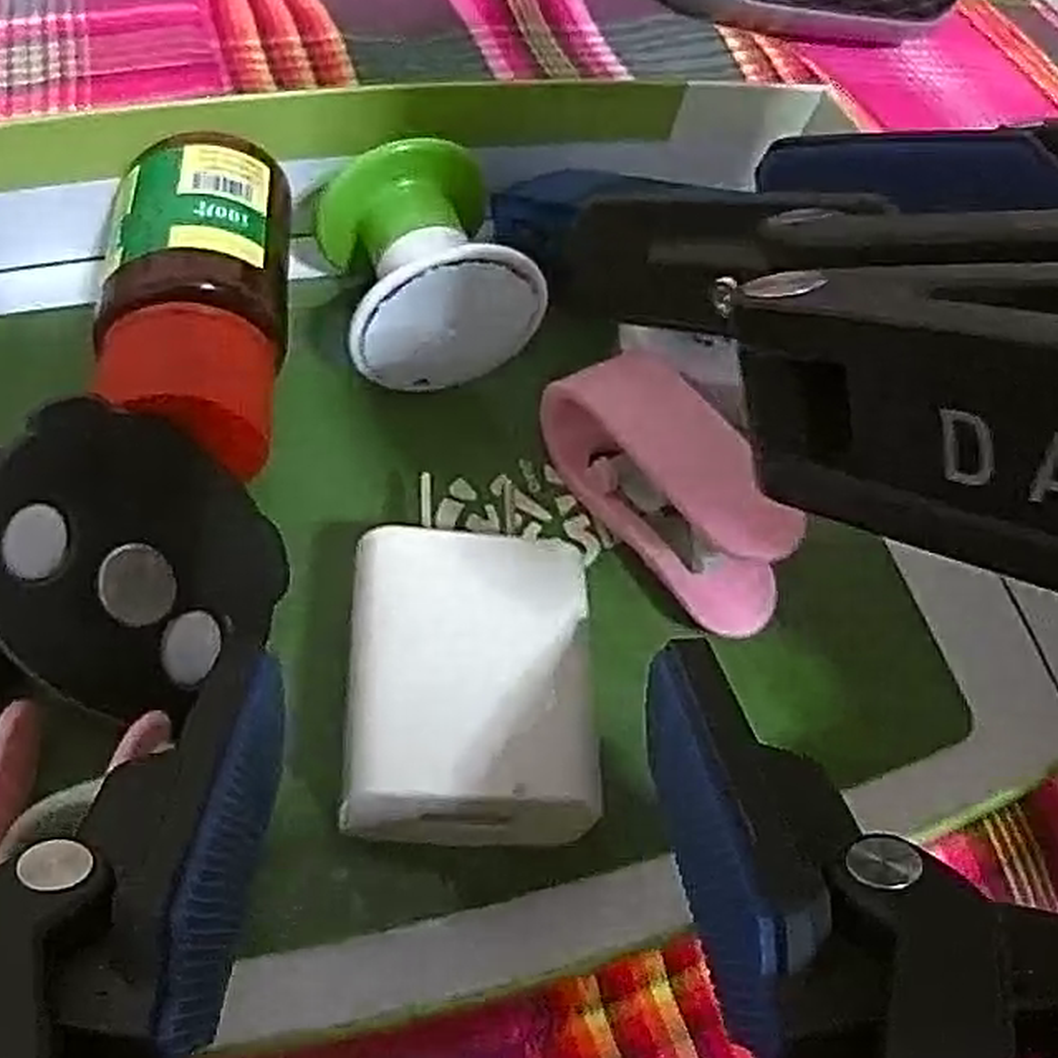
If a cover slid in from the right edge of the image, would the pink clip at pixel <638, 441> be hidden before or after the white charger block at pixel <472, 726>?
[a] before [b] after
a
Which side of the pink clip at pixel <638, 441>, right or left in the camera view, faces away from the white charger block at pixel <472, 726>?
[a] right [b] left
a
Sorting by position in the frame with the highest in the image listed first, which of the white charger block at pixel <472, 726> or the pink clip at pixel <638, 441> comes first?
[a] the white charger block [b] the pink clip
b
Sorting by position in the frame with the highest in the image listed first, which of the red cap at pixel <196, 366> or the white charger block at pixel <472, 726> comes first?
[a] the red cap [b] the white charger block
a
